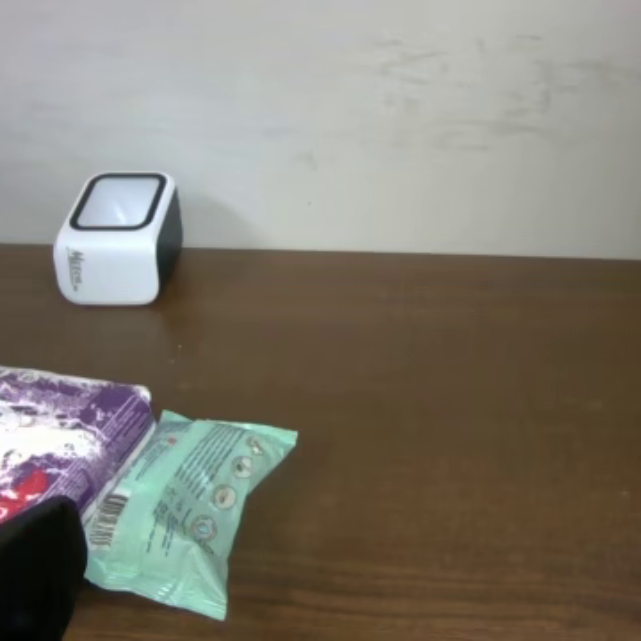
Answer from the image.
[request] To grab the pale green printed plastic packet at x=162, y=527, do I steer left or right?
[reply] My answer: left.
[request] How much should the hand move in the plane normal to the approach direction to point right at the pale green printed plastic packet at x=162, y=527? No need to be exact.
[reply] Shift 0.09 meters to the left and 0.12 meters down.
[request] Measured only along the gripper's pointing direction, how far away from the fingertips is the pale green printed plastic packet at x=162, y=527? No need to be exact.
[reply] 0.12 meters ahead.
